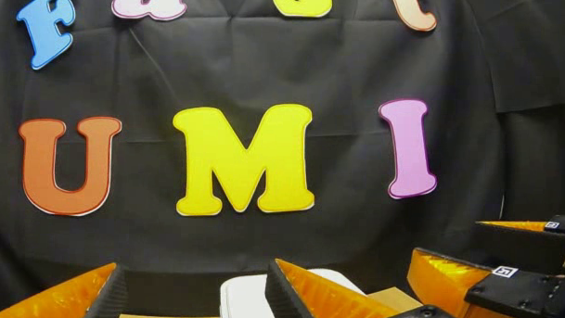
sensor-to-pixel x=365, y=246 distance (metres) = 0.748
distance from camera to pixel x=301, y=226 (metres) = 0.706
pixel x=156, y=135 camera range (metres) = 0.625
